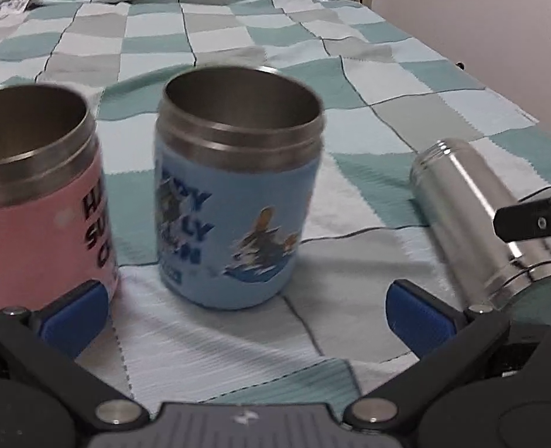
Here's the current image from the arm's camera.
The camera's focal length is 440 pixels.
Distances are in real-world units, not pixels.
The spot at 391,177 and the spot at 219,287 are 20.0 cm apart.
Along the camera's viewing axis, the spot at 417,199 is 32.2 cm out.
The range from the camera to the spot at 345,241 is 28.8 cm.
